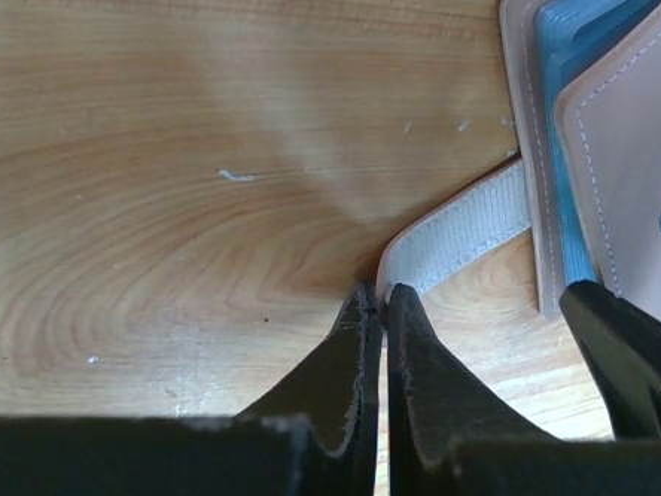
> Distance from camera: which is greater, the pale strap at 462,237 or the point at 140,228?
The pale strap at 462,237
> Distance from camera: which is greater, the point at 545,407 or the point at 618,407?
The point at 545,407
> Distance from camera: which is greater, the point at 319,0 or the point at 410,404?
The point at 319,0
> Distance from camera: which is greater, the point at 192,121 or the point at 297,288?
The point at 297,288
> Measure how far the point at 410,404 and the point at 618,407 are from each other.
8.5cm
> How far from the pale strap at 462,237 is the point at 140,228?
7.6cm
